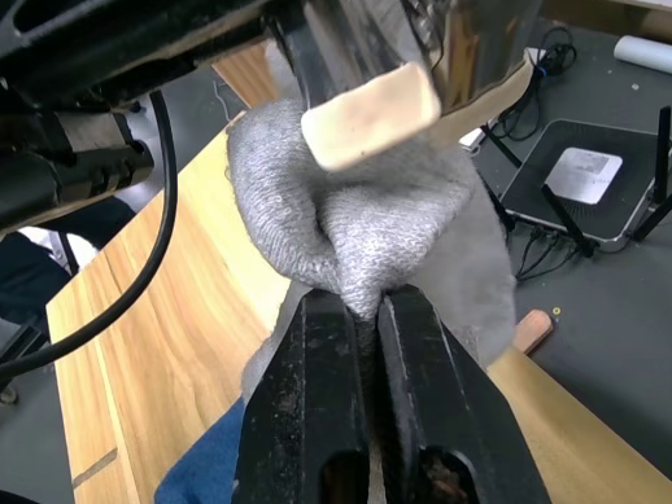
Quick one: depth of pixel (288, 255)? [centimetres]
I'd estimate 8.9 cm.
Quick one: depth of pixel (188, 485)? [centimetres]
I'd estimate 30.5 cm.
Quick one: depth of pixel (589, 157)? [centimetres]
I'd estimate 96.0 cm.
